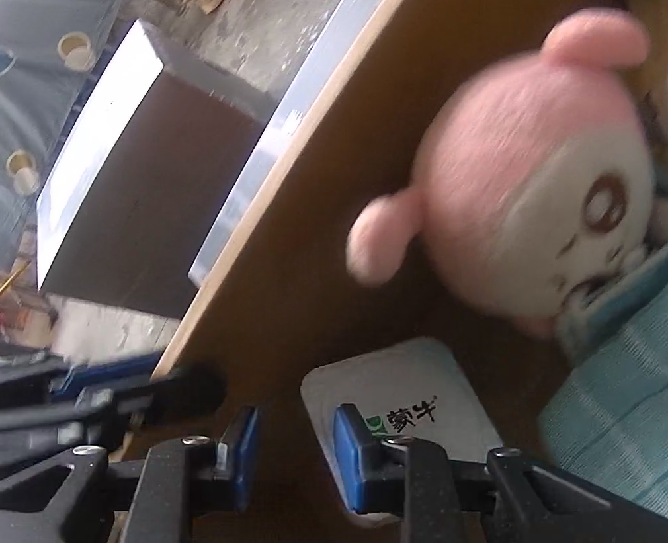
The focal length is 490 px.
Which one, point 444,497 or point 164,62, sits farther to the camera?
point 164,62

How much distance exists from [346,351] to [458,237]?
8.9 cm

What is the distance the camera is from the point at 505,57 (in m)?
0.172

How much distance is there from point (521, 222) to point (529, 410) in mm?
97

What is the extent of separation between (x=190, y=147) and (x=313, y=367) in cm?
78.8

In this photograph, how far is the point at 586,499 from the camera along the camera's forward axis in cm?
6.8

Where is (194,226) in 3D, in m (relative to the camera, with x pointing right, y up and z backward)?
(-0.294, 0.098, -1.027)

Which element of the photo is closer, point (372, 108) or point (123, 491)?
point (123, 491)

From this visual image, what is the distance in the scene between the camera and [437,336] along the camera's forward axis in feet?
0.756

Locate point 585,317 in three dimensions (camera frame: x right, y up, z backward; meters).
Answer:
(0.085, -0.014, -0.152)

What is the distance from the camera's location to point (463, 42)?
160 mm

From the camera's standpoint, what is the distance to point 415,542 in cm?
6.0

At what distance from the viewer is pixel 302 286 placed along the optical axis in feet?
0.608

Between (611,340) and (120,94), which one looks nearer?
(611,340)

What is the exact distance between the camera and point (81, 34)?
1599mm

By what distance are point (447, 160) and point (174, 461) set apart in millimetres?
115

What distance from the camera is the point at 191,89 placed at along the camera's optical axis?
82.5 centimetres

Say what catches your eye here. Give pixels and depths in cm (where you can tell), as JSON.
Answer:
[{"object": "round pink-and-white plush toy", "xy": [532, 190], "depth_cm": 13.5}, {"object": "green logo", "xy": [375, 424]}]
